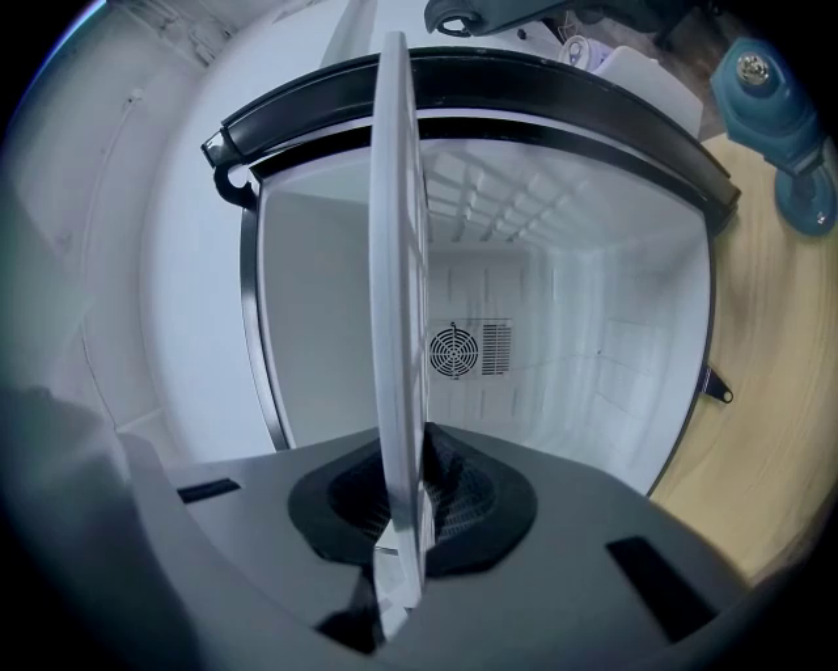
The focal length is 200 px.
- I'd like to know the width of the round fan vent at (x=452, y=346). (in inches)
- ~3.3 in
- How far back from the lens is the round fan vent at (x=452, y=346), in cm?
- ~32.4 cm
